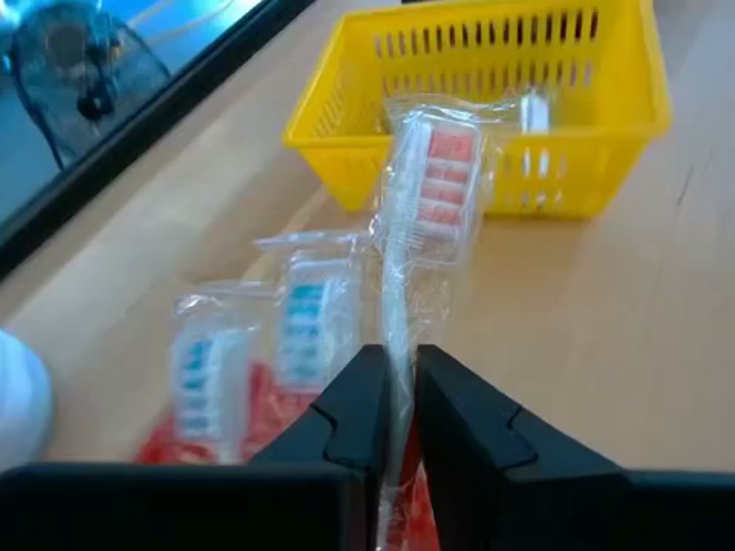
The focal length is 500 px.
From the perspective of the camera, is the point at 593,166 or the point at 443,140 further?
the point at 593,166

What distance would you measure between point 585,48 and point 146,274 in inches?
10.19

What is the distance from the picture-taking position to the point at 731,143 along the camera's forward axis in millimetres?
236

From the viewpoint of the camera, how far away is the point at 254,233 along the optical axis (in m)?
0.267

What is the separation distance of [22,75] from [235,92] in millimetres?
1571

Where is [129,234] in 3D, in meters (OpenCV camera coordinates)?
(-0.141, -0.024, 0.287)

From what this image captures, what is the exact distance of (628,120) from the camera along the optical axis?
21.5 cm

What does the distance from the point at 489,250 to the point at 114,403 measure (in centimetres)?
18.4

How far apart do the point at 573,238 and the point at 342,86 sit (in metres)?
0.143

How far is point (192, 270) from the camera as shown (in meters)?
0.260

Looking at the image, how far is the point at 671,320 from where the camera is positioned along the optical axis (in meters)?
0.192

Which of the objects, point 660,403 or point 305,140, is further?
point 305,140

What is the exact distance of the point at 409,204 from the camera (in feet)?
0.418

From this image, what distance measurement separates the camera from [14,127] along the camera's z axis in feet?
6.851

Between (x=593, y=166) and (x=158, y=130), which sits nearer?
(x=593, y=166)

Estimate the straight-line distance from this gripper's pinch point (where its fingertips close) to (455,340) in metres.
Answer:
0.100

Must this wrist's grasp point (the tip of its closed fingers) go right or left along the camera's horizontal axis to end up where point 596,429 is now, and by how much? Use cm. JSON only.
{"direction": "right", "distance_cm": 7.3}

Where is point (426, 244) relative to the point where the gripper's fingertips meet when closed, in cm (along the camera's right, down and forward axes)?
(0.8, -2.8, 1.5)

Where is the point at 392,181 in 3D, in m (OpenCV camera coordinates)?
(0.006, -0.025, 0.130)

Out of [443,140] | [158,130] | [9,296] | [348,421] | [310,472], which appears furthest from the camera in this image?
[158,130]

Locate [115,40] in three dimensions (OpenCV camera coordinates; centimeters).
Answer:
(-74.9, -69.8, 144.0)

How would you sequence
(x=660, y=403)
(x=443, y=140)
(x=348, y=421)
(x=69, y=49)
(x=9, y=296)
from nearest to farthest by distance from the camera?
(x=348, y=421) < (x=443, y=140) < (x=660, y=403) < (x=9, y=296) < (x=69, y=49)

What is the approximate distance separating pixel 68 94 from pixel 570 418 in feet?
5.737

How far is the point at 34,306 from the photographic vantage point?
267 millimetres

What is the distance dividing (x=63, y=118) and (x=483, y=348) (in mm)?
1738

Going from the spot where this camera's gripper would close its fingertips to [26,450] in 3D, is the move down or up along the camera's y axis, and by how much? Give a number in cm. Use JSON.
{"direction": "down", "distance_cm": 5.4}

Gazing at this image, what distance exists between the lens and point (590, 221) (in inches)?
8.93
